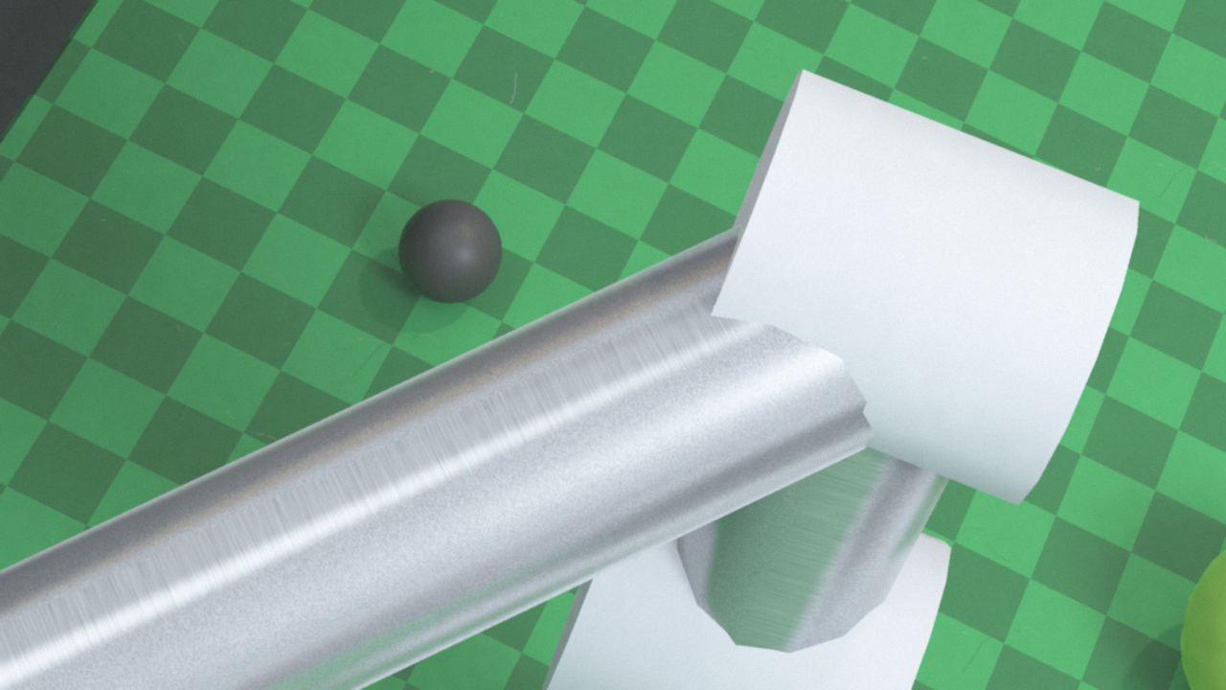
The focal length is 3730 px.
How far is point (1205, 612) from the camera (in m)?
1.194
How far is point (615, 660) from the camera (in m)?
0.962
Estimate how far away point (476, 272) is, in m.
1.228
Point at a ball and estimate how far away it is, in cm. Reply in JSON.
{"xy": [450, 251], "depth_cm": 122.4}
